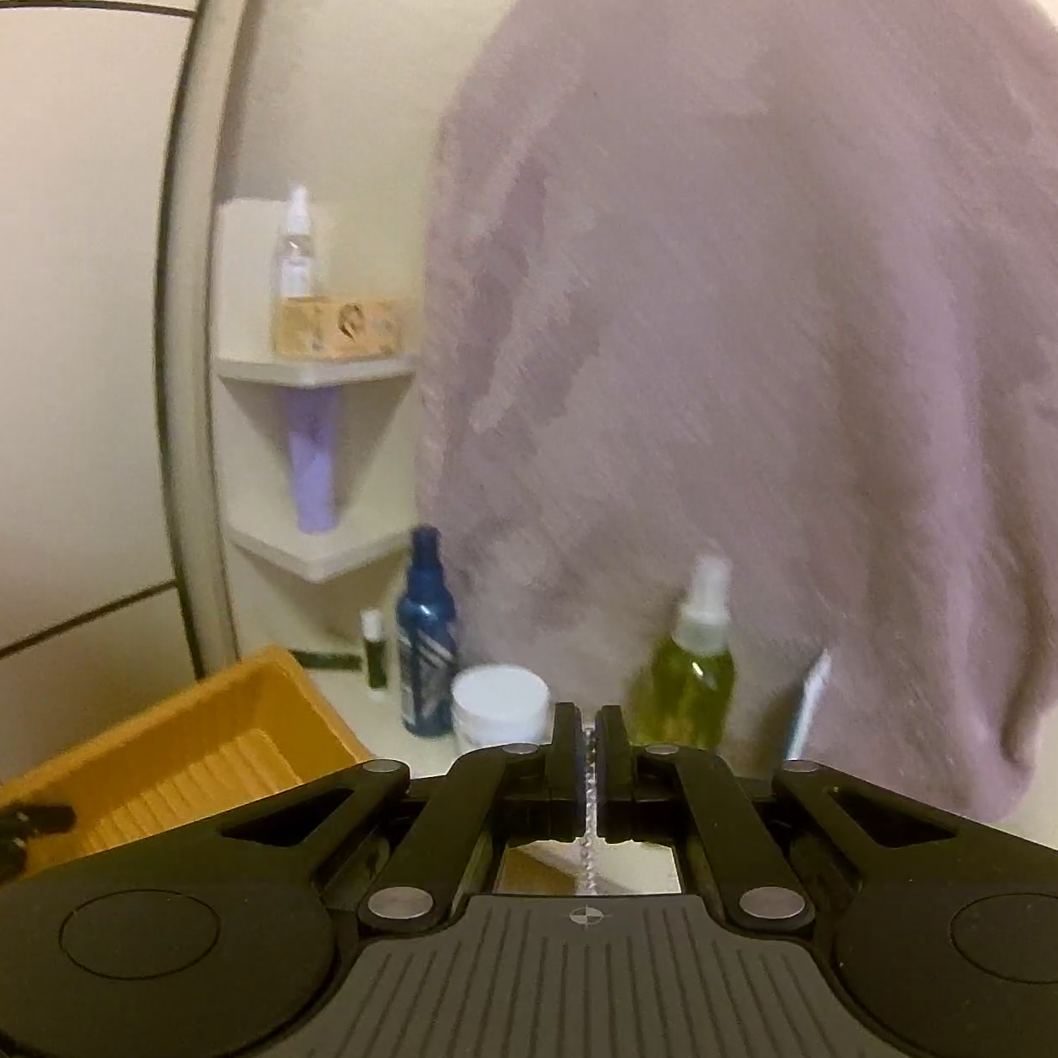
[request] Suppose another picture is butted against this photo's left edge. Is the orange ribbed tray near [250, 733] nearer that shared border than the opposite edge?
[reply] Yes.
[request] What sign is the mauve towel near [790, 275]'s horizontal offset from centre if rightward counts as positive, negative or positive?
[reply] Positive.
